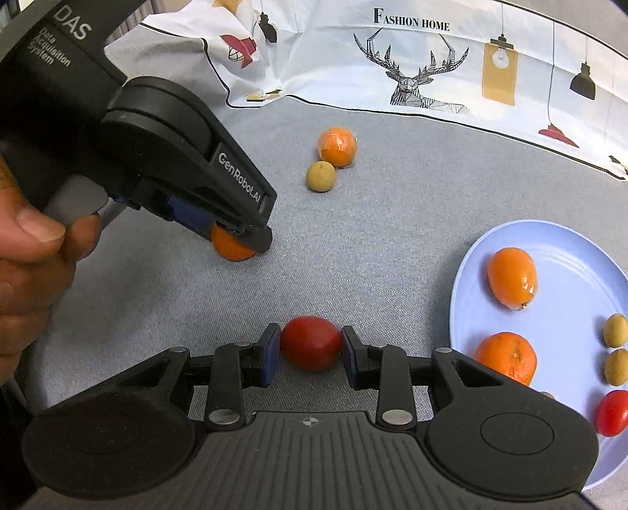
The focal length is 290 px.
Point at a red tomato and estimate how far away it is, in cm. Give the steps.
Location: (311, 348)
Edge pixels: (308, 371), (313, 316)
Apparent span = √((313 - 308)² + (371 - 316)²) = 55 px
Actual span ≈ 2.7 cm
Distance from the camera = focal length · actual span / apparent span = 290 · 2.7 / 55 = 14.2 cm
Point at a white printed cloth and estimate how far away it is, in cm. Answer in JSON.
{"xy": [412, 59], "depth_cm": 38.5}
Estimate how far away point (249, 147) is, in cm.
31.0
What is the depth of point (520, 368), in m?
0.118
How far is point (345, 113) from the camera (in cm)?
34.7
